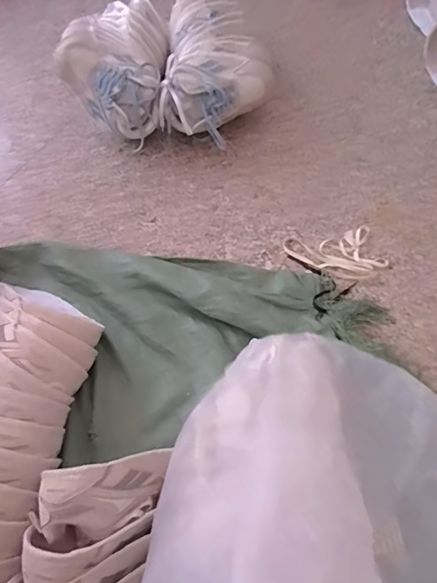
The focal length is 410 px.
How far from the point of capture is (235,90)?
87.4cm

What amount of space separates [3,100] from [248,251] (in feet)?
2.386

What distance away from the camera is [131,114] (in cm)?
84.8

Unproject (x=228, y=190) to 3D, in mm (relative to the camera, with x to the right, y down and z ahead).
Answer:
(21, -217, 894)

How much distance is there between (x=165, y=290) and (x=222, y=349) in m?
0.147

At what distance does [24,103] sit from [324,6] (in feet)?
3.170

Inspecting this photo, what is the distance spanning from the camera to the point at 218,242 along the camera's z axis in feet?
2.713

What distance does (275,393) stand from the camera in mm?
506

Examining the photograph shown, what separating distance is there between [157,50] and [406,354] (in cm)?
86.0

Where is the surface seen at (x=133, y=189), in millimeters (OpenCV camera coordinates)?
(-184, -222, 893)

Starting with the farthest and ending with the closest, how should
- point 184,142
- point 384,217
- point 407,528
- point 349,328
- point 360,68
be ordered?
point 360,68, point 184,142, point 384,217, point 349,328, point 407,528

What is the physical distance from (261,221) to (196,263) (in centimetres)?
16.9

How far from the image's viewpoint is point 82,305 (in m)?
0.740

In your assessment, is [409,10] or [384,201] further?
[409,10]

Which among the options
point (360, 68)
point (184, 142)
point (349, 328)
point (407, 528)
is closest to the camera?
point (407, 528)

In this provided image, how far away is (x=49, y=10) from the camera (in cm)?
114.7

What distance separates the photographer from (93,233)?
0.831m

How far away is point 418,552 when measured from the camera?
52.5 cm

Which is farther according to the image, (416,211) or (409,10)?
(409,10)

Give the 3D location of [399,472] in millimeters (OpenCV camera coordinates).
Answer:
(237, 237, 549)

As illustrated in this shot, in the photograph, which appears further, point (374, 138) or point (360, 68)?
point (360, 68)

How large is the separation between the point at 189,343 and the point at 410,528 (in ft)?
1.321

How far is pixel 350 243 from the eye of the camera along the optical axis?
0.829 m
